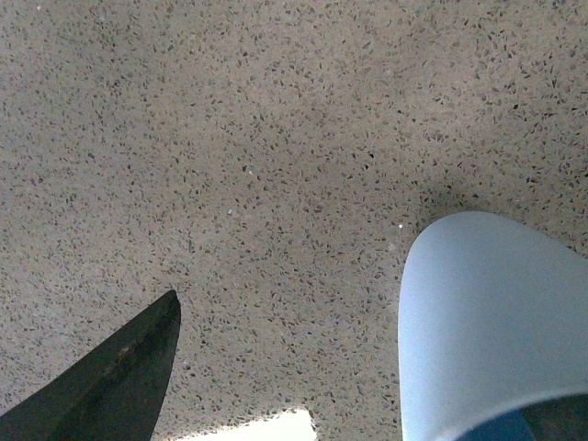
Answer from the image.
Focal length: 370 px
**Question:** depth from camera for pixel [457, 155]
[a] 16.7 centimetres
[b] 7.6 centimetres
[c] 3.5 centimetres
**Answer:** a

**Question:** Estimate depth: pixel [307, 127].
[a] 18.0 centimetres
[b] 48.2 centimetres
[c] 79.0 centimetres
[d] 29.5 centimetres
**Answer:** a

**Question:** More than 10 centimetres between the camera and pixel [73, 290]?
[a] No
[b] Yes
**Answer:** b

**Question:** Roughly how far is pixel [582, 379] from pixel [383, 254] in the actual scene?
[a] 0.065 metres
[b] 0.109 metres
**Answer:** b

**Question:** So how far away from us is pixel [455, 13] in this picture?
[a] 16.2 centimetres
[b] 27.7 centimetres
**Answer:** a

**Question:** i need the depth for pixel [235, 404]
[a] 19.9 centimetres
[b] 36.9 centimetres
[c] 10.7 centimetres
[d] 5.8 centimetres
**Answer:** a

